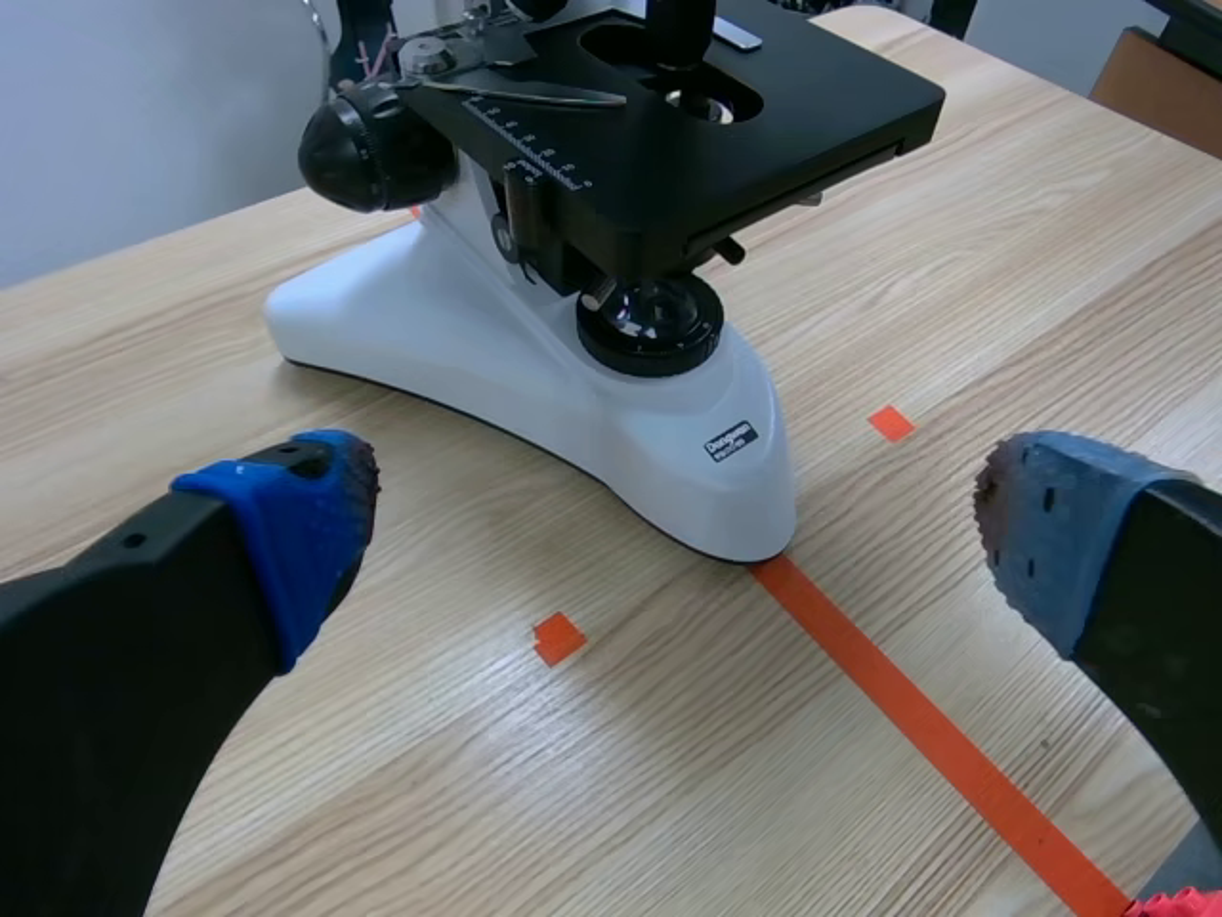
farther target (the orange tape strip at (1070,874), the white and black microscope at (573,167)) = The orange tape strip
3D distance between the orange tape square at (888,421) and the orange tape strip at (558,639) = 8 inches
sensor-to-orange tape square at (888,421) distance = 16 inches
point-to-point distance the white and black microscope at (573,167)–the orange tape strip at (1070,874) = 12 inches
